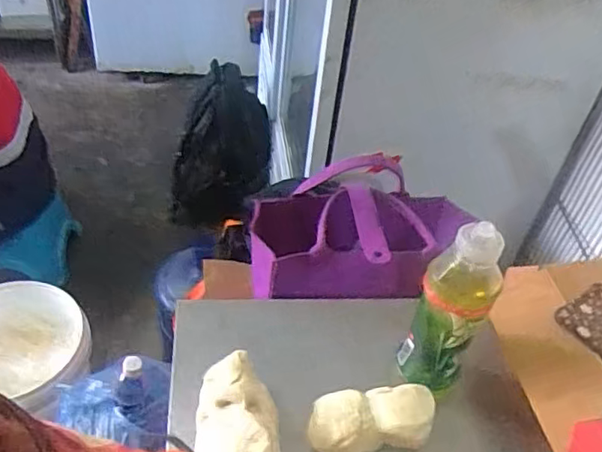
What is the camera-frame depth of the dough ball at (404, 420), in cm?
61.1
